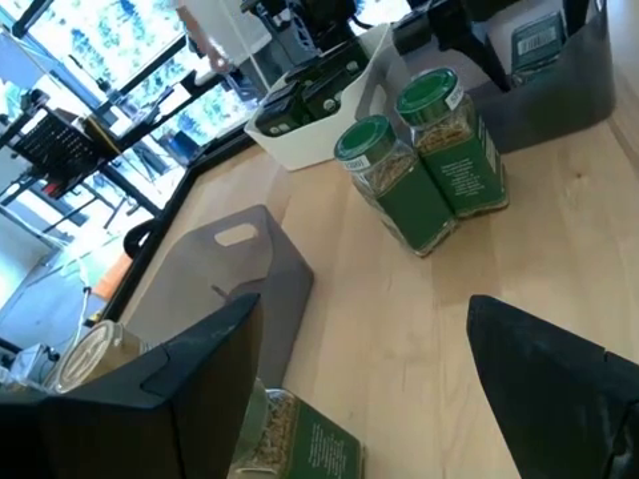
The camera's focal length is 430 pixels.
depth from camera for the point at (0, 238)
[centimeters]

328.4 cm.

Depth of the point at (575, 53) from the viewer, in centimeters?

32.0 cm.

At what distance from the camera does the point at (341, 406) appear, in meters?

0.291 m.

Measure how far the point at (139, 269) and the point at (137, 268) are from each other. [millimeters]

3 mm.

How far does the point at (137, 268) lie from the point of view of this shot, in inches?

26.4 in.

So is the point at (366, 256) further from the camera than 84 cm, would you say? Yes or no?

No.

